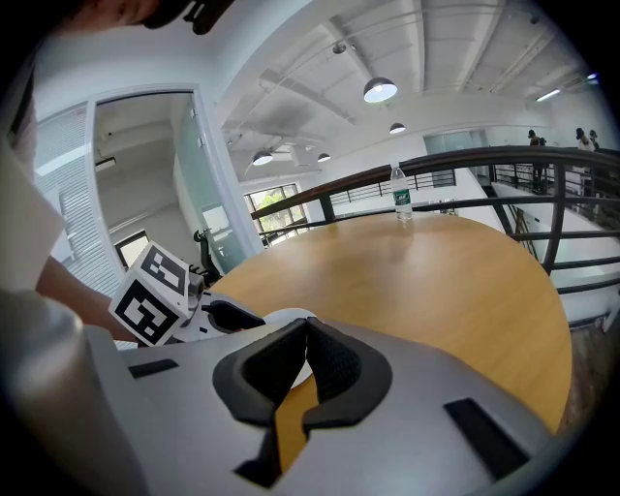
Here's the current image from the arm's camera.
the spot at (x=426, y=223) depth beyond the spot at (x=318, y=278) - 7.1 cm
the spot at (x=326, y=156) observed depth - 542.6 cm
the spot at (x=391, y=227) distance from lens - 50.0 cm
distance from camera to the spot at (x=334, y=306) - 24.8 cm
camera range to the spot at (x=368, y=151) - 516.6 cm
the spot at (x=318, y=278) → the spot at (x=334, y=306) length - 11.3 cm
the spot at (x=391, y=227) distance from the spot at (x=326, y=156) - 607.4 cm
